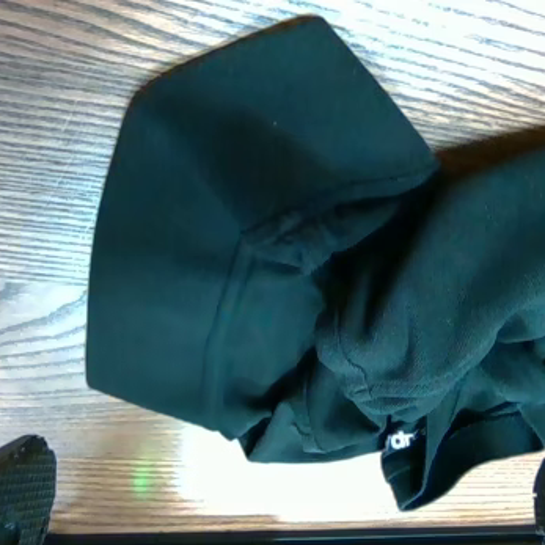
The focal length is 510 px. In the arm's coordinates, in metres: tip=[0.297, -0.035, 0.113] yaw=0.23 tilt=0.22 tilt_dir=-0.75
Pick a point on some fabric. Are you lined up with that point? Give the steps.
Fabric: pixel (354, 305)
Going straight down, the gripper lands at: (258, 194)
Gap right in the image ≈ 0.029 m
Gap up in the image ≈ -0.024 m
Image right, in the arm's axes = (cos(yaw), sin(yaw)) = (cos(0.23), sin(0.23)) = (0.974, 0.228)
Image up, in the arm's axes = (-sin(yaw), cos(yaw)) = (-0.228, 0.974)
Move = gap right * image right + gap up * image up = 0.029 * (0.974, 0.228) + (-0.024) * (-0.228, 0.974) = (0.034, -0.017) m
Target = tip + move = (0.297, -0.035) + (0.034, -0.017) = (0.331, -0.052) m
Length of the move = sqrt(0.034^2 + (-0.017)^2) = 0.038 m
Lined up (within 0.02 m)? 0.038 >= 0.02, so no
